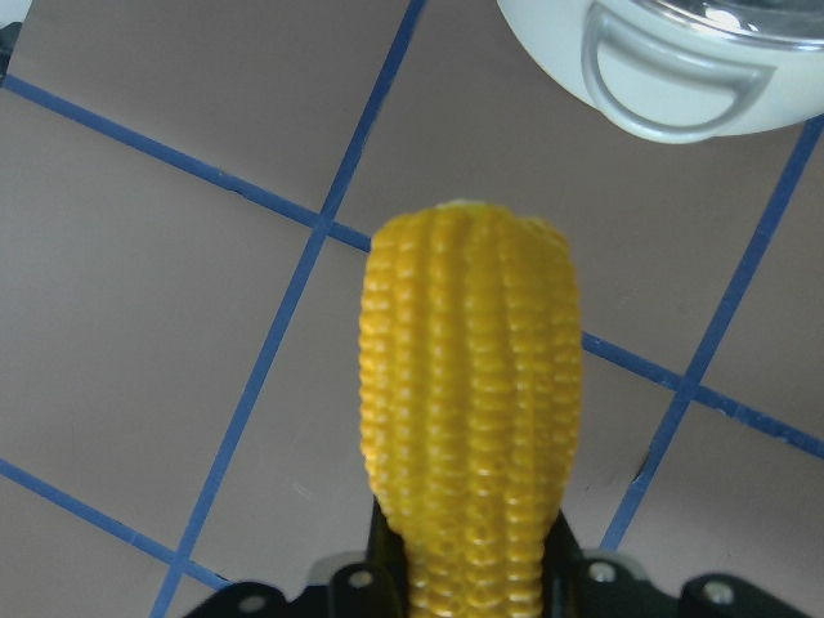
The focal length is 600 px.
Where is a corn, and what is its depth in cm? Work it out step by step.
Pixel: (470, 325)
Edge pixels: (362, 410), (578, 410)
Span in pixels = 578 - 362 = 216 px
Real span ≈ 5.0 cm
Distance from the camera = focal length × real span / span in pixels = 600 × 5.0 / 216 = 13.9 cm
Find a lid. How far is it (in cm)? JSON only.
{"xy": [765, 22], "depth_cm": 21.0}
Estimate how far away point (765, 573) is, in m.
0.35
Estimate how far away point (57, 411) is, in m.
0.39
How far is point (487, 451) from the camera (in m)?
0.13
